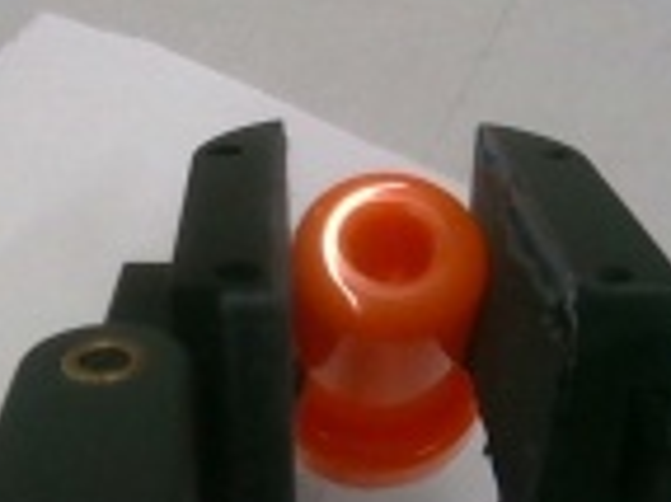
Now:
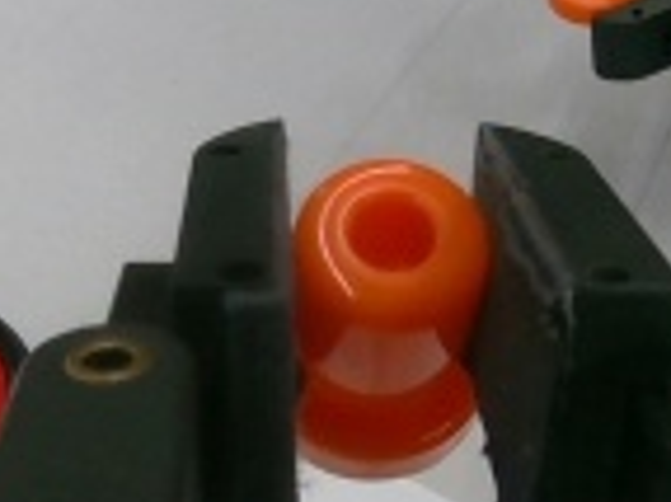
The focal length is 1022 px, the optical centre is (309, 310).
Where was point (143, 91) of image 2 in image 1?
out of view
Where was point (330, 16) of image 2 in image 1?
out of view
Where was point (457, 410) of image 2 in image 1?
on the gripper
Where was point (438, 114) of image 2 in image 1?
out of view
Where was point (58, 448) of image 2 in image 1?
on the gripper
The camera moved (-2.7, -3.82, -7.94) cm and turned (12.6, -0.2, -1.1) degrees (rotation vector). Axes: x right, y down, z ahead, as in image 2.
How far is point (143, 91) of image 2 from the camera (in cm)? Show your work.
Same point in image 1: out of view, so can't triangulate
Depth by eye ≈ 33.0 cm
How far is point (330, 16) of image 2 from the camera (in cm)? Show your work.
Same point in image 1: out of view, so can't triangulate
Depth by eye ≈ 37.8 cm
